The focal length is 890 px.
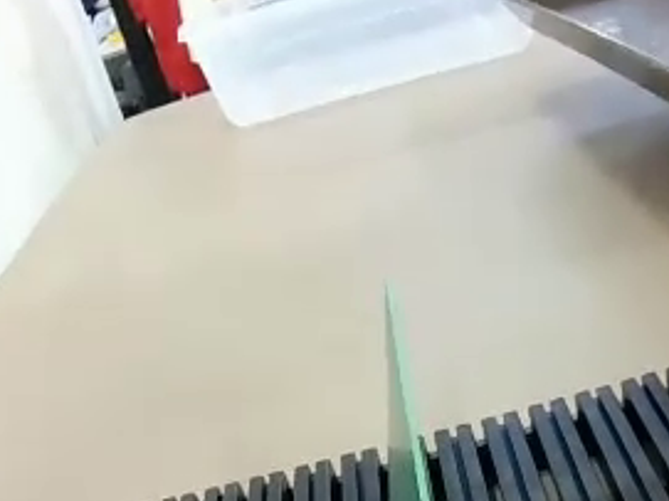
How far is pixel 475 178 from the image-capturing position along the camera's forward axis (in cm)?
53.0

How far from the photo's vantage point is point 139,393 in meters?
0.404

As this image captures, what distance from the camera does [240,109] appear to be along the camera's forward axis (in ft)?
2.672

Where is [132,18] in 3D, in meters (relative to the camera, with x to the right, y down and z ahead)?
(-0.525, -0.597, 2.211)

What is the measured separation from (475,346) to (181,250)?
0.268m

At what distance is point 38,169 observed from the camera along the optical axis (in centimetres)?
202.6

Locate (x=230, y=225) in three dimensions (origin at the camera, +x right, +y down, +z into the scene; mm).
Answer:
(-68, -17, 580)

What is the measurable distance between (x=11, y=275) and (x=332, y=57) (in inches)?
13.20

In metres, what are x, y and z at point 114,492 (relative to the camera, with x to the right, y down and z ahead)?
(-0.087, 0.092, 0.332)

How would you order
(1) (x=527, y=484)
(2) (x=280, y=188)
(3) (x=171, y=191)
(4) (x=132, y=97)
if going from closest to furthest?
(1) (x=527, y=484)
(2) (x=280, y=188)
(3) (x=171, y=191)
(4) (x=132, y=97)

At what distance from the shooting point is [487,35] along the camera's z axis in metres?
0.784

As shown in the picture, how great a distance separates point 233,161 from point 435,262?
1.082ft

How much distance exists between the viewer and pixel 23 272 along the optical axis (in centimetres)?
64.0

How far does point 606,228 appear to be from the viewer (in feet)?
1.373

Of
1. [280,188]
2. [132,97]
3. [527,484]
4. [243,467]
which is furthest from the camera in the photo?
[132,97]

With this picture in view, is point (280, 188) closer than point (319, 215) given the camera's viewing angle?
No

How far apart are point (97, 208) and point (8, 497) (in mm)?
402

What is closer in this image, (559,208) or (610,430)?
(610,430)

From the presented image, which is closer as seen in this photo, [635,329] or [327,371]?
[635,329]

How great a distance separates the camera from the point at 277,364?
15.33 inches

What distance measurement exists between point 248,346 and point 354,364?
6.7 centimetres

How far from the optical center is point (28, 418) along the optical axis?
416 millimetres
